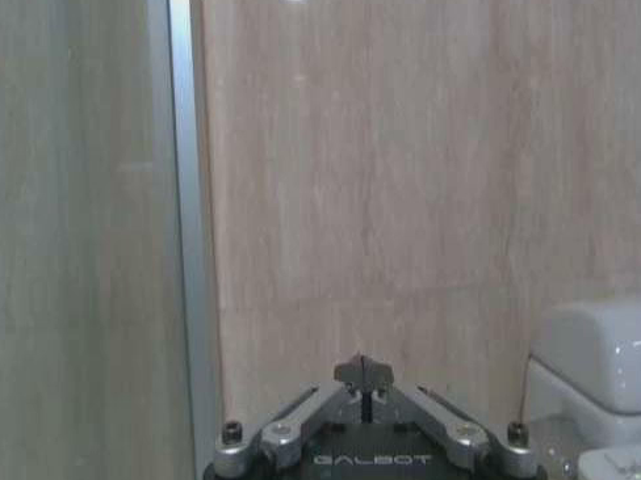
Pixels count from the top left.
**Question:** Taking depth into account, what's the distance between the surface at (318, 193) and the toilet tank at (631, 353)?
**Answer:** Around 0.313 meters.

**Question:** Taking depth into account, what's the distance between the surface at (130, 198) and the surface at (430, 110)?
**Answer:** Around 0.329 meters.

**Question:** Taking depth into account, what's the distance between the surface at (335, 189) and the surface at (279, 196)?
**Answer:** Around 0.063 meters.

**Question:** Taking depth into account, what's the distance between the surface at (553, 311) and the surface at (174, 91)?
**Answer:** Around 0.429 meters.

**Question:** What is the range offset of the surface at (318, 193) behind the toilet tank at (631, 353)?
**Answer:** Around 0.148 meters.

